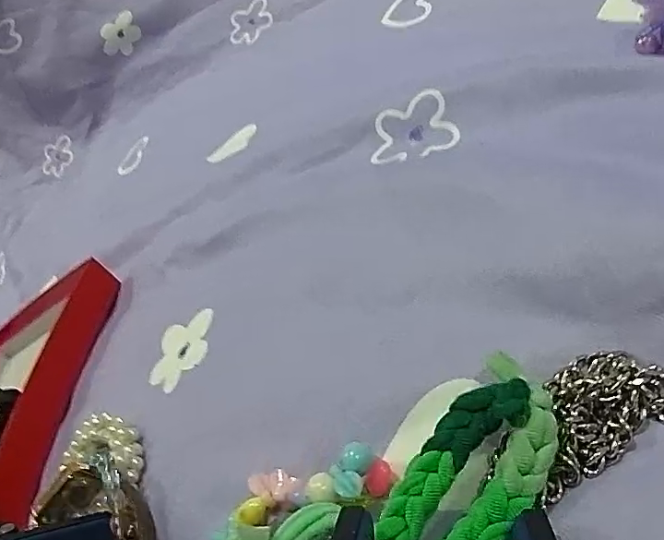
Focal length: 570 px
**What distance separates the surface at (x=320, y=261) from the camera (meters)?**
~0.231 m.

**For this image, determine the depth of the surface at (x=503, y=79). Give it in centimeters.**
~24.0 cm.

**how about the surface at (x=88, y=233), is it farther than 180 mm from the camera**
Yes.

